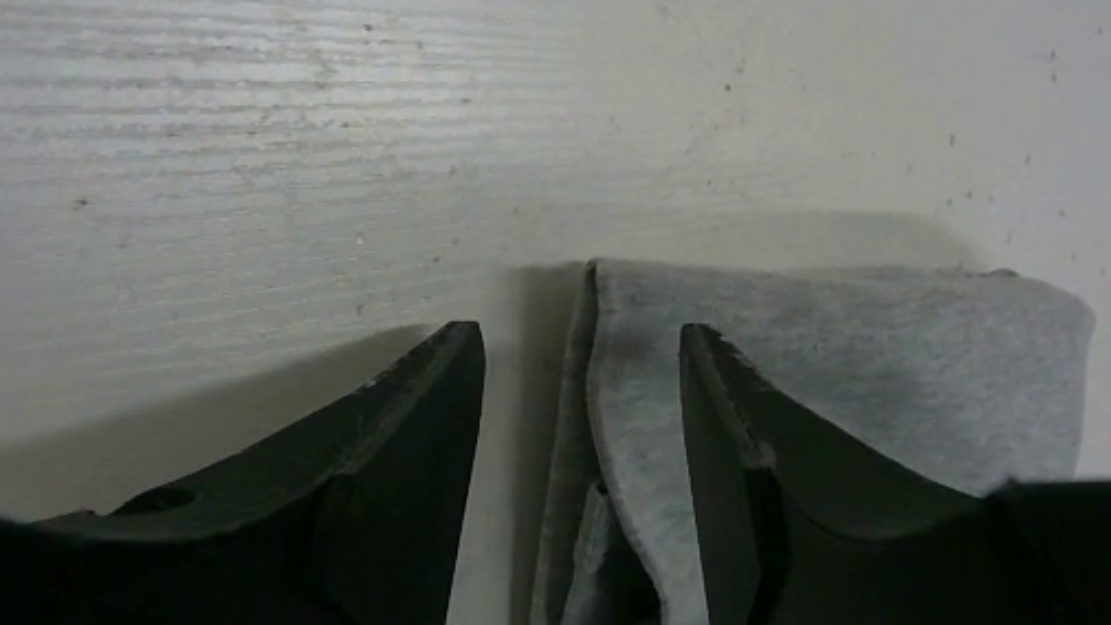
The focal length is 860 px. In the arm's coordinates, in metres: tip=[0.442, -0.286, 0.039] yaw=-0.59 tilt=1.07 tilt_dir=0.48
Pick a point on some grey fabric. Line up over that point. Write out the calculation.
Grey fabric: pixel (951, 368)
Spot straight below the gripper: (514, 335)
Gap right in the picture ≈ 0.110 m
Gap up in the picture ≈ -0.014 m
Picture right, in the arm's axes = (cos(yaw), sin(yaw)) = (cos(-0.59), sin(-0.59)) = (0.831, -0.556)
Picture up, in the arm's axes = (-sin(yaw), cos(yaw)) = (0.556, 0.831)
Move = gap right × picture right + gap up × picture up = 0.110 × (0.831, -0.556) + (-0.014) × (0.556, 0.831) = (0.084, -0.073) m
New position = tip + move = (0.442, -0.286) + (0.084, -0.073) = (0.526, -0.359) m
Length of the move = √(0.084² + (-0.073)²) = 0.111 m
Lined up before moving (within 0.02 m)? 0.111 ≥ 0.02, so no
